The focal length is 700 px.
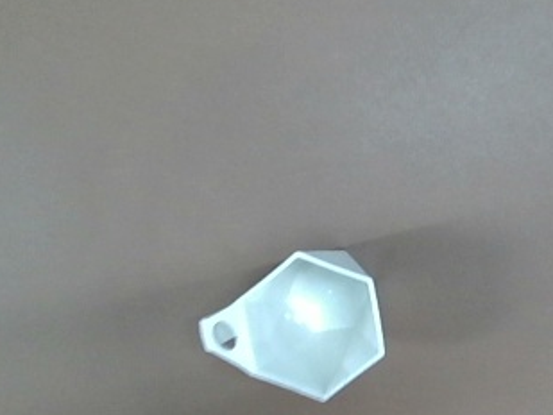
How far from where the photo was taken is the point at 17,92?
507mm

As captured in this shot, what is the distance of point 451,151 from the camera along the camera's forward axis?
45.6 centimetres

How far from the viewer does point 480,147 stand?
45.2 centimetres

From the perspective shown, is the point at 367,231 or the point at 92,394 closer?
the point at 367,231

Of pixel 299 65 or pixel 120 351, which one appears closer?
pixel 299 65

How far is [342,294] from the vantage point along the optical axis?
0.466 m

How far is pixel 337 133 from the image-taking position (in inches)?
18.50

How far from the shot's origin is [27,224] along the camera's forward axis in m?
0.513

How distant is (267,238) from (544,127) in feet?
0.660

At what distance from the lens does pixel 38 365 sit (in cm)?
52.0

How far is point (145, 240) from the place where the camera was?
499 mm

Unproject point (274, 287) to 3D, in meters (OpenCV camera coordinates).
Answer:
(0.000, 0.053, 0.461)

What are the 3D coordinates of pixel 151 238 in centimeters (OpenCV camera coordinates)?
(-8.4, 2.3, 49.8)

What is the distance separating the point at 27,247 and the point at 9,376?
0.096 metres

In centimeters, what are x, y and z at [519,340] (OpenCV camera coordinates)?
(16.8, 9.2, 45.5)

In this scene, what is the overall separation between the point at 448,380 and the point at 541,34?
0.791 feet

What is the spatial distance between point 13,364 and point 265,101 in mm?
261

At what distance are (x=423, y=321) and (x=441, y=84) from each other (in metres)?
0.160

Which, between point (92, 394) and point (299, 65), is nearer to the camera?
point (299, 65)

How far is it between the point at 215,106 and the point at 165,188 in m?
0.066

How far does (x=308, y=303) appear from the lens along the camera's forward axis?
471 millimetres
